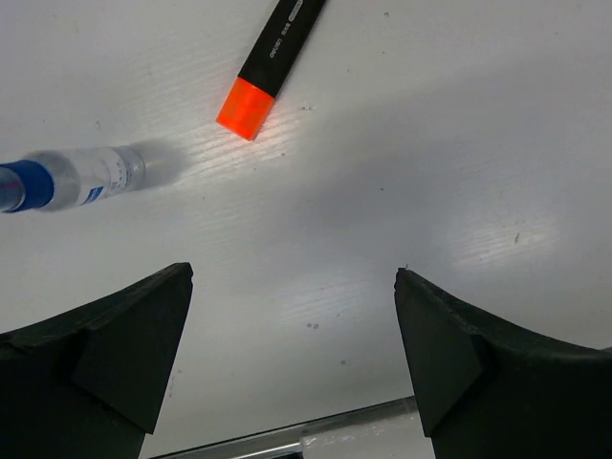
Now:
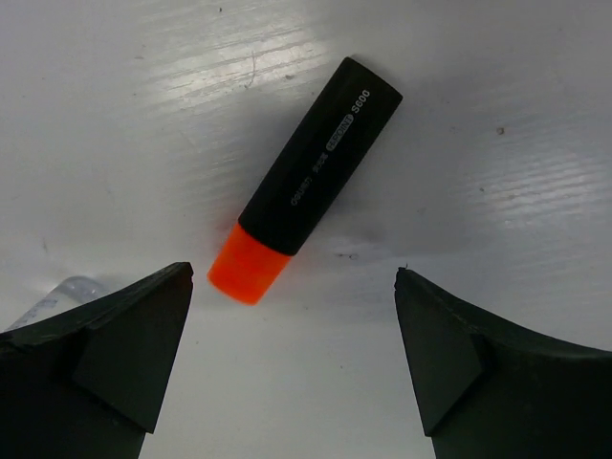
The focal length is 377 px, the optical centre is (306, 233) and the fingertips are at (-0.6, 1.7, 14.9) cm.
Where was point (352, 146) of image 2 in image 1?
[306, 20]
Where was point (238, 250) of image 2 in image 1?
[238, 95]
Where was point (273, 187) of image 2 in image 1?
[259, 48]
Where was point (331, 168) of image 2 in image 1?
[294, 32]
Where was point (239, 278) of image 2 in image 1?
[239, 117]
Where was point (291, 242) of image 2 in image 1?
[272, 85]
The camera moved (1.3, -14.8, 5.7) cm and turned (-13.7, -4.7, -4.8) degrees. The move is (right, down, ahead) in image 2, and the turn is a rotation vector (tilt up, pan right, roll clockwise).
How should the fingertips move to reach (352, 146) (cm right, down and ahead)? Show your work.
Same point in image 1: (306, 20)
Lens distortion: small
Without the rotation = (306, 20) rotated by (13.7, 4.7, 4.8) degrees = (366, -120)
Disparity in y = -120 - 146 = -266 px
Pixels from centre = -120 - 233 = -353 px
Depth = (focal length * move down - pixels from centre * move ahead) / disparity = (377 * (-14.8) - (-353) * 5.7) / (-266) = (-5579.6 - (-2012.1)) / (-266) = -3567.5 / (-266) = 13.4 cm
Right of the camera = (x - centre x) * depth / focal length = (352 - 306) * 13.4 / 377 = 1.6 cm
Down from the camera = (y - centre y) * depth / focal length = (146 - 233) * 13.4 / 377 = -3.1 cm
From the fingertips = (right, down, depth) - fingertips = (1.6, -3.1, 13.4) - (-0.6, 1.7, 14.9) = (2.2, -4.8, -1.5) cm
Between the fingers? no
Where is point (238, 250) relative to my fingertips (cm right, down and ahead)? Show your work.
Same point in image 1: (238, 95)
Lens distortion: small
Without the rotation = (238, 95) rotated by (13.7, 4.7, 4.8) degrees = (280, -22)
Disparity in y = -22 - 250 = -272 px
Pixels from centre = -22 - 233 = -255 px
Depth = (focal length * move down - pixels from centre * move ahead) / disparity = (377 * (-14.8) - (-255) * 5.7) / (-272) = (-5579.6 - (-1453.5)) / (-272) = -4126.1 / (-272) = 15.2 cm
Right of the camera = (x - centre x) * depth / focal length = (238 - 306) * 15.2 / 377 = -2.7 cm
Down from the camera = (y - centre y) * depth / focal length = (250 - 233) * 15.2 / 377 = 0.7 cm
From the fingertips = (right, down, depth) - fingertips = (-2.7, 0.7, 15.2) - (-0.6, 1.7, 14.9) = (-2.1, -1.0, 0.3) cm
Between the fingers? maybe
